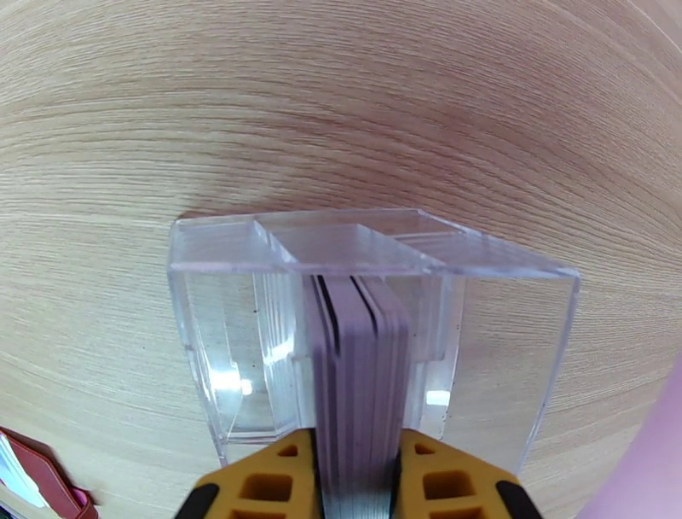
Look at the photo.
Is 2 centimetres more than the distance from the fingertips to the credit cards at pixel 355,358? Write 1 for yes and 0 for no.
0
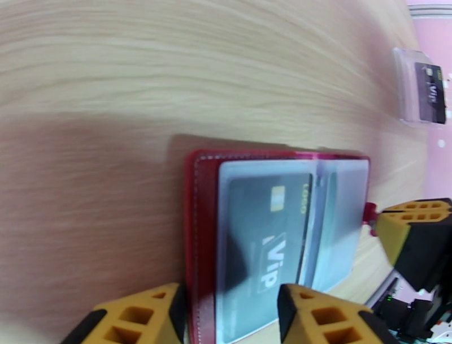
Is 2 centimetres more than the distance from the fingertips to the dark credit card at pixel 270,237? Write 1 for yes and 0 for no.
0
